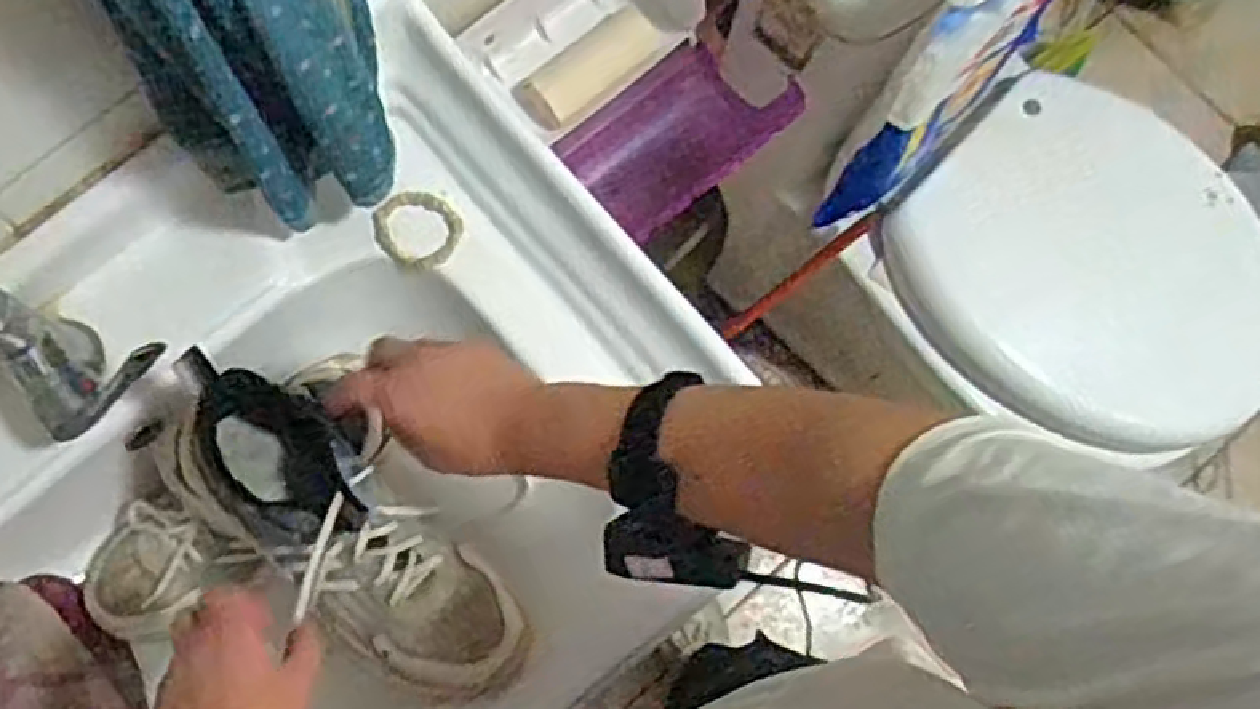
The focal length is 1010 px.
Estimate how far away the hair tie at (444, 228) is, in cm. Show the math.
Edge pixels: (371, 230), (464, 230)
Real size across the view ≈ 6.8 cm
Size in the image = 464 - 371 = 93 px
Distance = focal length * real size / size in the image = 1010 * 6.8 / 93 = 73.8 cm
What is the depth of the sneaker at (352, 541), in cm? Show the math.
Edge pixels: (186, 356), (487, 695)
Real size across the view ≈ 29.8 cm
Size in the image = sqrt((487 - 186)^2 + (695 - 356)^2) = 453 px
Distance = focal length * real size / size in the image = 1010 * 29.8 / 453 = 66.4 cm
